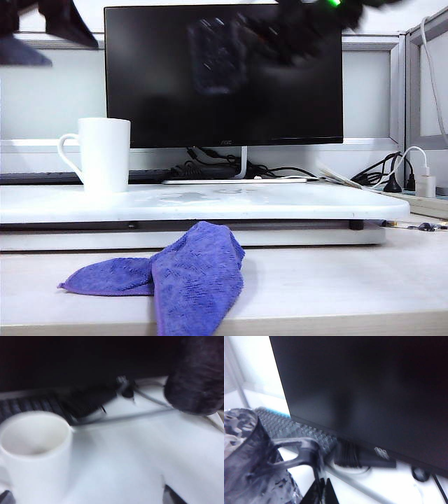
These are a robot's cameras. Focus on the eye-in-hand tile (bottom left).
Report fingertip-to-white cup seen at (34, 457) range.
approx. 13.7 cm
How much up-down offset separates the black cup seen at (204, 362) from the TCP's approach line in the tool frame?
up by 3.0 cm
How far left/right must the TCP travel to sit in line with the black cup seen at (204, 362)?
right by 10.3 cm
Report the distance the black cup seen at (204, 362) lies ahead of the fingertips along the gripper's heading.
approx. 12.8 cm
